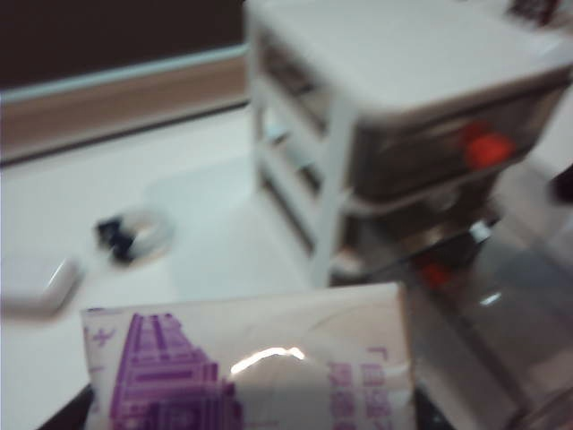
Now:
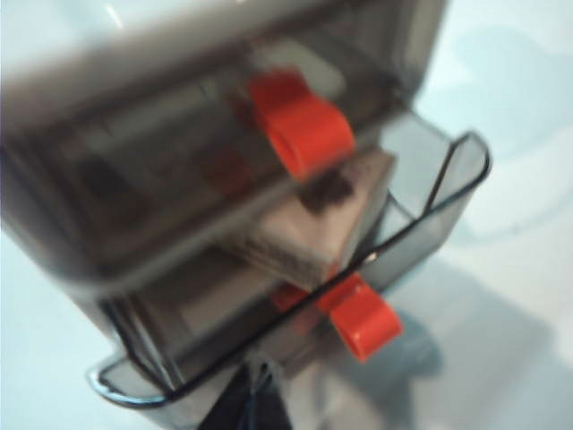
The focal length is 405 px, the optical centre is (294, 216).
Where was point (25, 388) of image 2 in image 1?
[247, 287]
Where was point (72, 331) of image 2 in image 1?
[272, 261]
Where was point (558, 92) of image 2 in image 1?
out of view
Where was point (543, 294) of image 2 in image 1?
out of view
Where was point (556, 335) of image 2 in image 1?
out of view
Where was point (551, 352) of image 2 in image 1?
out of view
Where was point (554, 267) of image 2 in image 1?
out of view
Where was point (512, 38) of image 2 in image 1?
out of view
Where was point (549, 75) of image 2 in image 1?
out of view
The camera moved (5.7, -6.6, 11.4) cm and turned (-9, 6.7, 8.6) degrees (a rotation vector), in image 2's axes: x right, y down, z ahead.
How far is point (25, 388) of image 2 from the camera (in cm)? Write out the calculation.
Same point in image 1: (247, 287)
Lens distortion: small
Without the rotation = (247, 287) rotated by (9, -6.7, -8.6) degrees = (206, 233)
Shift in x = 206 - 25 = 181 px
Pixels from centre = 206 - 294 = -88 px
Depth = (focal length · move right - pixels from centre · move ahead) / shift = (405 · 5.7 - (-88) · 11.4) / 181 = (2308.5 - (-1003.2)) / 181 = 3311.7 / 181 = 18.3 cm
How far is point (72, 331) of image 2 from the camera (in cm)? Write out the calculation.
Same point in image 1: (272, 261)
Lens distortion: small
Without the rotation = (272, 261) rotated by (9, -6.7, -8.6) degrees = (227, 204)
Shift in x = 227 - 72 = 155 px
Pixels from centre = 227 - 294 = -67 px
Depth = (focal length · move right - pixels from centre · move ahead) / shift = (405 · 5.7 - (-67) · 11.4) / 155 = (2308.5 - (-763.8)) / 155 = 3072.3 / 155 = 19.8 cm
